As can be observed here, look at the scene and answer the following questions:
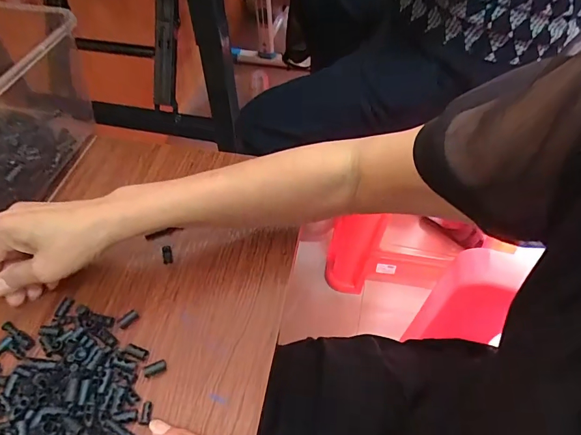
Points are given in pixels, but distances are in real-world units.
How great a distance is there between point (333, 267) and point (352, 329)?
151 millimetres

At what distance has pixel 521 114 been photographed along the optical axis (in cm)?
22.5

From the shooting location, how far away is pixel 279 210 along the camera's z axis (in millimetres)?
372

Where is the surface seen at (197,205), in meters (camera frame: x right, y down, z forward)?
(-0.081, -0.010, 0.351)

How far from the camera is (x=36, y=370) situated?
1.093ft

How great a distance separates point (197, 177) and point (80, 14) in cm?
101.5

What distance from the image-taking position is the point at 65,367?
33.2 centimetres

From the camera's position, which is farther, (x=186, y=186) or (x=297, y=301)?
(x=297, y=301)

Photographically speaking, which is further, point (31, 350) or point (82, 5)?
point (82, 5)

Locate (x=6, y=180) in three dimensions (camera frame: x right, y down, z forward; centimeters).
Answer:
(-27.3, -3.6, 39.1)

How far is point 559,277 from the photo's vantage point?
208 mm

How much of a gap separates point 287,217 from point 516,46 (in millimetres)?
356

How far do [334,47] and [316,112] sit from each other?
596 mm

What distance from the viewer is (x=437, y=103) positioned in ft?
1.794

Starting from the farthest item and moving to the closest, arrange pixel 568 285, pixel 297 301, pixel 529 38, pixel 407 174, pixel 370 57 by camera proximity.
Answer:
1. pixel 297 301
2. pixel 370 57
3. pixel 529 38
4. pixel 407 174
5. pixel 568 285

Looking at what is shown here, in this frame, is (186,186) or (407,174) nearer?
(407,174)

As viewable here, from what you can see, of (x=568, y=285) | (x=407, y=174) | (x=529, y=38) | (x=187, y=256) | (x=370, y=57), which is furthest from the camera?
(x=370, y=57)

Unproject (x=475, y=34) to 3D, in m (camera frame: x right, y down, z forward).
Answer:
(0.224, -0.221, 0.492)

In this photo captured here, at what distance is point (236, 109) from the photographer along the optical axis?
557 mm

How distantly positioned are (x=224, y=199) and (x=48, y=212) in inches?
5.55

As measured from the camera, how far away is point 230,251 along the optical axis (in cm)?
42.0

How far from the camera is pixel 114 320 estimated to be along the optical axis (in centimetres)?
36.6

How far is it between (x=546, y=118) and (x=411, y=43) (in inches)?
14.90
